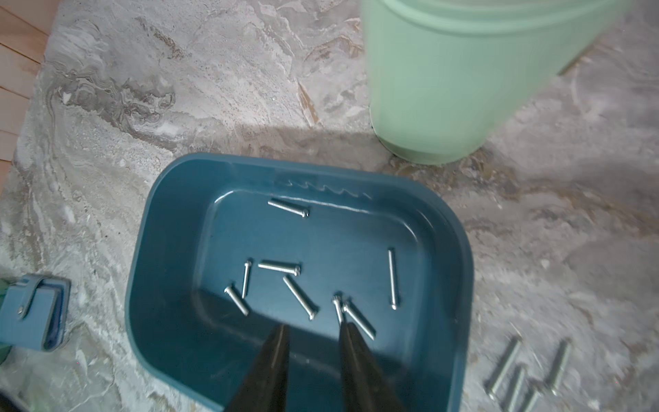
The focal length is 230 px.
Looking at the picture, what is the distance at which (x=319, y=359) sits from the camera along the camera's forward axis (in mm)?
202

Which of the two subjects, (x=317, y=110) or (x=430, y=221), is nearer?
(x=430, y=221)

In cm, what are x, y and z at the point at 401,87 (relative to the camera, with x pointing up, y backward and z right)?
(5.7, -12.2, 4.5)

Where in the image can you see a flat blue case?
(32, 313)

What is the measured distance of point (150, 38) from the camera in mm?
328

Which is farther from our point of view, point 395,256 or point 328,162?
point 328,162

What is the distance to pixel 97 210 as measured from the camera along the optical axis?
1.032 feet

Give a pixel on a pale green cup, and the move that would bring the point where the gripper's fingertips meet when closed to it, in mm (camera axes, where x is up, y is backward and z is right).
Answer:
(445,82), offset (101, -8, 57)

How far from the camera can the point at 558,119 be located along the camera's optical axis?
17.5 centimetres

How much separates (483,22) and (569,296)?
19.1cm

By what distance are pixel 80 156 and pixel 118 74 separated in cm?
12.6

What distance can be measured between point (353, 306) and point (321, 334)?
38 mm

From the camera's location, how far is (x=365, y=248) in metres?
0.20

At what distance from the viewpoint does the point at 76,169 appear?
1.114 feet

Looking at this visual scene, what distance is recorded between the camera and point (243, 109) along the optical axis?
0.26 meters

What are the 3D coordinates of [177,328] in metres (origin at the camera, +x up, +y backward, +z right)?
(-0.109, -0.216, -0.130)

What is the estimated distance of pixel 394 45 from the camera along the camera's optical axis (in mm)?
103

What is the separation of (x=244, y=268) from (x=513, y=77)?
23.5 cm

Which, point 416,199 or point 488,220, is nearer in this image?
point 416,199
